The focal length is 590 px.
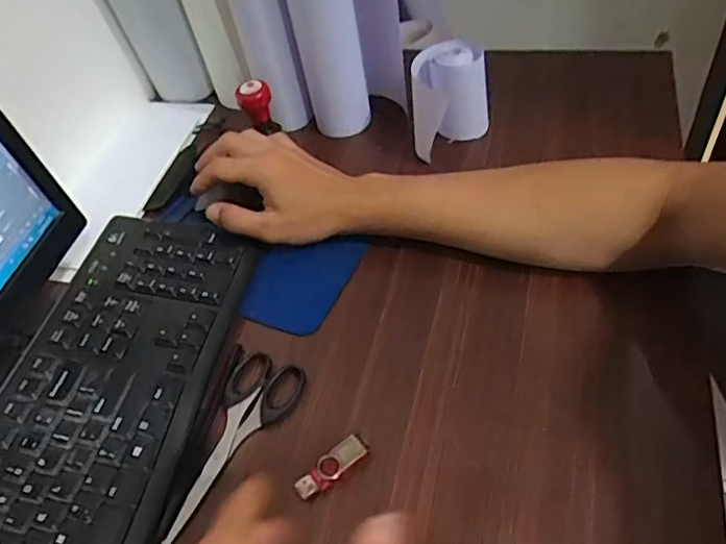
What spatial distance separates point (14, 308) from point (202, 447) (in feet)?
0.831

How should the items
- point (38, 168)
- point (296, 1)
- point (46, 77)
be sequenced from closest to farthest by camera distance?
point (38, 168)
point (296, 1)
point (46, 77)

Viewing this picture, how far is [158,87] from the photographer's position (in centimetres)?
72.1

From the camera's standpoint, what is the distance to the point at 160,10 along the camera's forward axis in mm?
637

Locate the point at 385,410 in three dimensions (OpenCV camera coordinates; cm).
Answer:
(1.6, 9.8, 41.7)

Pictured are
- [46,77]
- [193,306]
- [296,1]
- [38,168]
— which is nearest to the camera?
[38,168]

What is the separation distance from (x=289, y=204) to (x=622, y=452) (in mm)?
318

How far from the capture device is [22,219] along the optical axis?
43.1 cm

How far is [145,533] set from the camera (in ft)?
1.257

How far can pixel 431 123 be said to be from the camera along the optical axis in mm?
590

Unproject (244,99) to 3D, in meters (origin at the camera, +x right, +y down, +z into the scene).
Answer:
(-0.119, -0.173, 0.593)

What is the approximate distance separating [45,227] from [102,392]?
0.134 metres

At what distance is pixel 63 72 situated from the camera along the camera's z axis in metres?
0.688

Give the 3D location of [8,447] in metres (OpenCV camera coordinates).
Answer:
(-0.248, 0.123, 0.413)

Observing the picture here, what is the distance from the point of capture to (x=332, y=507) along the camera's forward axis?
38.5cm

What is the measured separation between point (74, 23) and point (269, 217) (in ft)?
1.159

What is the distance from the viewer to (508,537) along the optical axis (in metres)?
0.366

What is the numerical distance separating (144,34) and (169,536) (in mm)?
532

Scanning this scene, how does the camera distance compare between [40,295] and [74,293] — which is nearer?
[74,293]

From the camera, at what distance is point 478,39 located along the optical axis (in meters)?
1.066

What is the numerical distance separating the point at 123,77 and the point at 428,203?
43.7 cm

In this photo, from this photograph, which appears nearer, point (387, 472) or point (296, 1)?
point (387, 472)

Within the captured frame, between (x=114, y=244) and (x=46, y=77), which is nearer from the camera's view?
(x=114, y=244)
